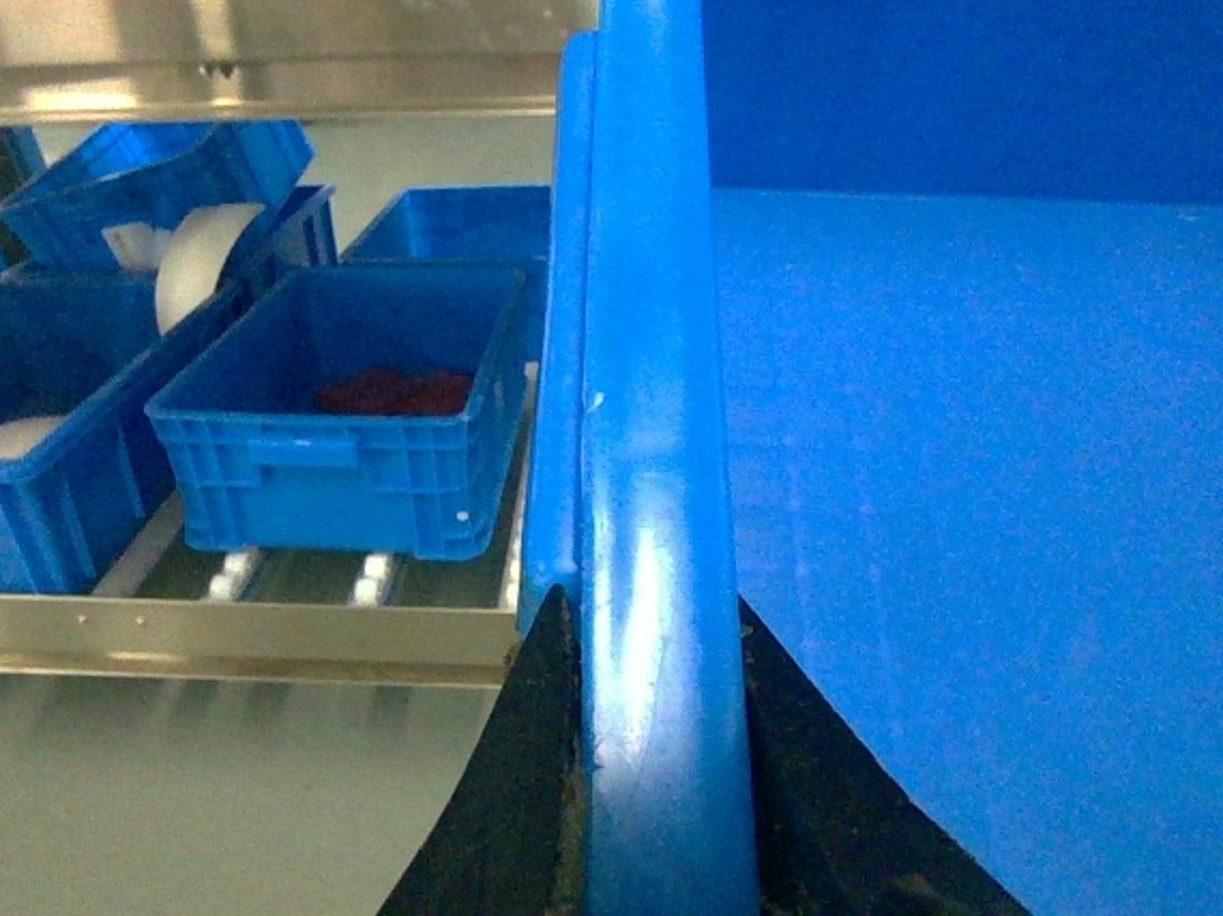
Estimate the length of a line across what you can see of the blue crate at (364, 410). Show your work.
Physical size ~ 36.9 cm
Opposite edges: (153, 402), (520, 416)
Size in pixels = sqrt((520 - 153)**2 + (416 - 402)**2) = 367 px
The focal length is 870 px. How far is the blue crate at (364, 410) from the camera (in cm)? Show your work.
Depth = focal length * physical size / size in pixels = 870 * 36.9 / 367 = 87.5 cm
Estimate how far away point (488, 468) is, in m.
0.88
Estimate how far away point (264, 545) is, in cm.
89.6
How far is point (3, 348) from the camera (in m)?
1.15
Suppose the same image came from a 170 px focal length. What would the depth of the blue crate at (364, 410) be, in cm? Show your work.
Depth = focal length * physical size / size in pixels = 170 * 36.9 / 367 = 17.1 cm
